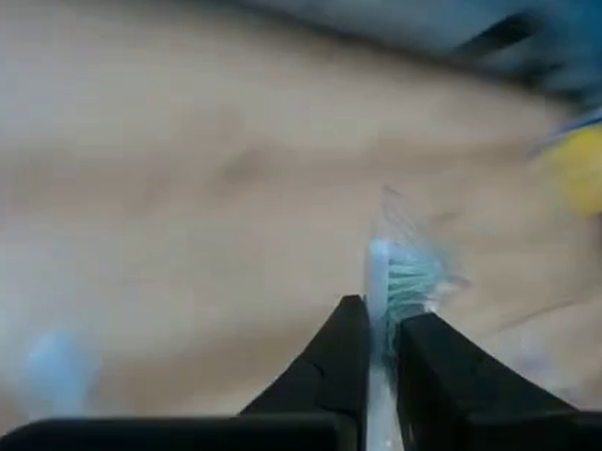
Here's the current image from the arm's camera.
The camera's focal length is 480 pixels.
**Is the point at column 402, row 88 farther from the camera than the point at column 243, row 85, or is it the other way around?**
the point at column 402, row 88

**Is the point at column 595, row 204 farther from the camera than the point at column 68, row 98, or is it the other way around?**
the point at column 595, row 204

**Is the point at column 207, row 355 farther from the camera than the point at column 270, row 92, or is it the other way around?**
the point at column 270, row 92

